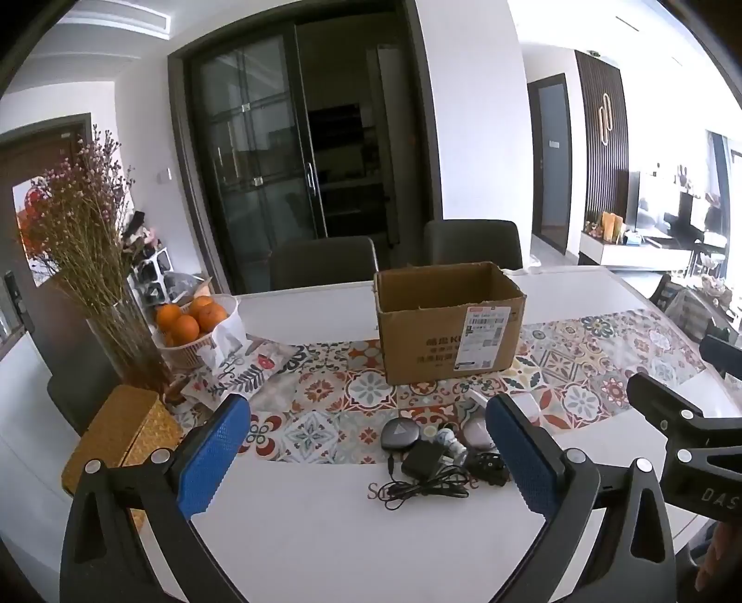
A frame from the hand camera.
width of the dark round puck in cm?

5.7

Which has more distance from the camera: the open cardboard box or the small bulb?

open cardboard box

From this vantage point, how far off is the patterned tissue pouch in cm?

48.7

